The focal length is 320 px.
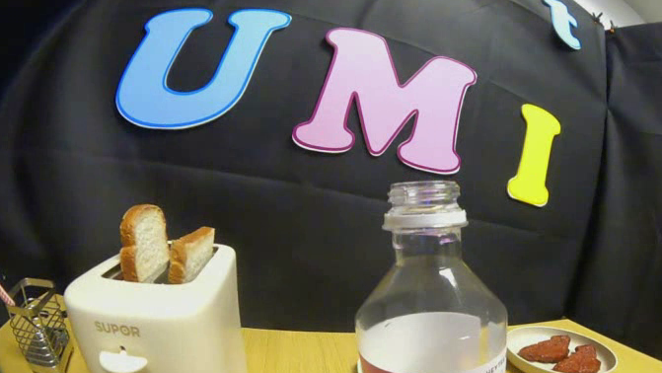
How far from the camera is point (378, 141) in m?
0.62

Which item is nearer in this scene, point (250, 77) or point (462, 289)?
point (462, 289)

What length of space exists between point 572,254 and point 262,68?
1.06m

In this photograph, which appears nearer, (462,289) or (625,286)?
(462,289)

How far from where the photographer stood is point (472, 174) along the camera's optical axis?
2.259 ft

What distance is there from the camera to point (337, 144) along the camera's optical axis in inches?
23.66

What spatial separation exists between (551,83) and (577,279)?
2.586 feet

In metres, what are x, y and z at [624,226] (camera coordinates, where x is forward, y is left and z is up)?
(0.757, -0.972, -0.108)

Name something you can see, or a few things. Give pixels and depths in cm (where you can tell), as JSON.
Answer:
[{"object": "small plate", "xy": [562, 356], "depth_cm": 33.6}, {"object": "cream toaster", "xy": [160, 352]}, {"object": "little wire basket", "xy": [39, 327]}]

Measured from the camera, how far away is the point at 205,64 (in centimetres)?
53.6

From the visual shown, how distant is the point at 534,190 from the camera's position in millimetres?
752

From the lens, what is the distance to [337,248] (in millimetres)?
592

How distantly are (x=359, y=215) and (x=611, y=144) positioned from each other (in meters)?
1.02

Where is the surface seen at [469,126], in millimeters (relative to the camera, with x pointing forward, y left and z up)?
(689, -303, 168)

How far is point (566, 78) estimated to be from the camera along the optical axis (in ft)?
2.71

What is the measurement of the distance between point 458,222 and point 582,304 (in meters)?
1.14

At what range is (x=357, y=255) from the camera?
0.60m

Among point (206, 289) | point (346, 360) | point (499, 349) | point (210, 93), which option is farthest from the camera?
point (210, 93)
